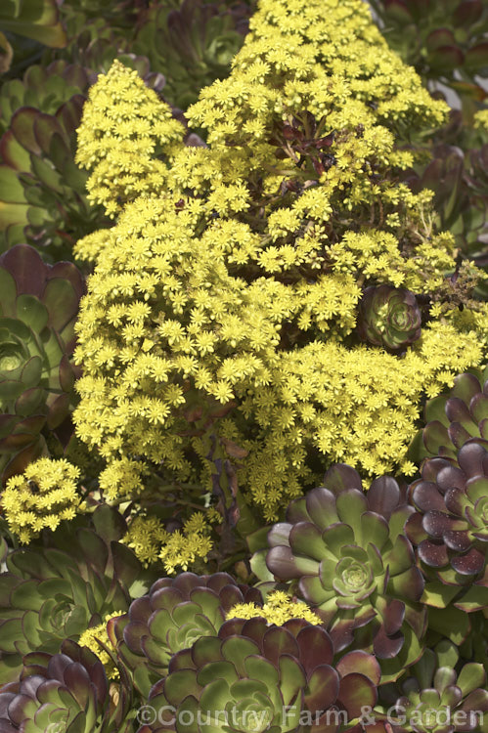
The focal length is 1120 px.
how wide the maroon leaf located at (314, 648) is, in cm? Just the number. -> 4.0
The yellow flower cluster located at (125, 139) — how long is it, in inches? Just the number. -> 6.1
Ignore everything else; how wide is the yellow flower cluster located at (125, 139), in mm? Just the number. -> 109
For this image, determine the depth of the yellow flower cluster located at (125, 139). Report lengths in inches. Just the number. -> 46.7
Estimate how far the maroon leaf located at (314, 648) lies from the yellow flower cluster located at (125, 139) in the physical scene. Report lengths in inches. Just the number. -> 22.1
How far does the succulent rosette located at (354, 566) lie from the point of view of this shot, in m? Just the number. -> 1.065
